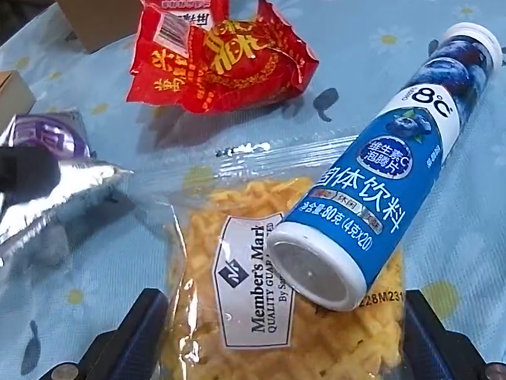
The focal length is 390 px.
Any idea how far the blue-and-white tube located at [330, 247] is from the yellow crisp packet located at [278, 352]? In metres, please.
0.029 metres

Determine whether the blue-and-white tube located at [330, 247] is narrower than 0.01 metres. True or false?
False

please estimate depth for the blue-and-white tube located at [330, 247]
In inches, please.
3.5 inches

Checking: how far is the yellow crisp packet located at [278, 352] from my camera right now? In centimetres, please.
8.8 centimetres

